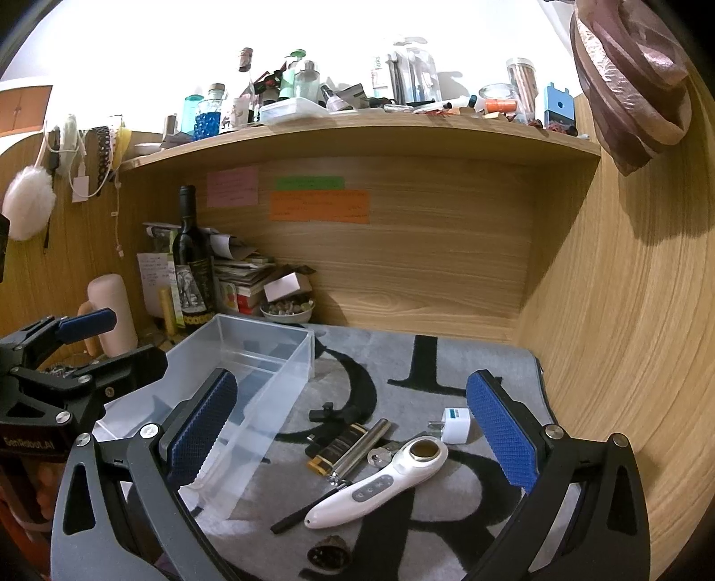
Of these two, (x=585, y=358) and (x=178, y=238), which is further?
(x=178, y=238)

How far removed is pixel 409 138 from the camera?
302mm

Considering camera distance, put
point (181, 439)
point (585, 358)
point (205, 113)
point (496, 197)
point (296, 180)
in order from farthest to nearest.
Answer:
point (296, 180) > point (496, 197) > point (205, 113) > point (585, 358) > point (181, 439)

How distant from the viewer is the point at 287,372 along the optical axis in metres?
0.298

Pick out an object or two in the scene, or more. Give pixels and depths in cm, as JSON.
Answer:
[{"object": "thin black stick", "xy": [304, 510], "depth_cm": 19.2}, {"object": "white plug adapter", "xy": [454, 425], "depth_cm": 26.2}, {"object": "grey mat", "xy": [469, 358], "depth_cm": 42.1}, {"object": "metal cylinder", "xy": [362, 447], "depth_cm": 26.2}]

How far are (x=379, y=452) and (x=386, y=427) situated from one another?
0.114 ft

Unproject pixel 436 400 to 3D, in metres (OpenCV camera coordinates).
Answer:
(0.116, 0.141, 0.344)

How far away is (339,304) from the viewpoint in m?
0.575

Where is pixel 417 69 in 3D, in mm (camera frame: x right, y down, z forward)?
(116, -398, 350)

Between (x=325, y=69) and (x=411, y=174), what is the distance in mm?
273

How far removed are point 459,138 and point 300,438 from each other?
398 mm

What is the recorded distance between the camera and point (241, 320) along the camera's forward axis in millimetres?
383

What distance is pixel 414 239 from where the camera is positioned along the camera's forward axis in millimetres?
497

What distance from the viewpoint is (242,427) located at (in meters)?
0.205

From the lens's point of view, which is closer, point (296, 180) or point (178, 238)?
point (178, 238)

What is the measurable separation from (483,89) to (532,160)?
0.132 m

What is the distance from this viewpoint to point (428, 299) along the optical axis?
20.77 inches

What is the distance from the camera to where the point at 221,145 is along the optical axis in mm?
309
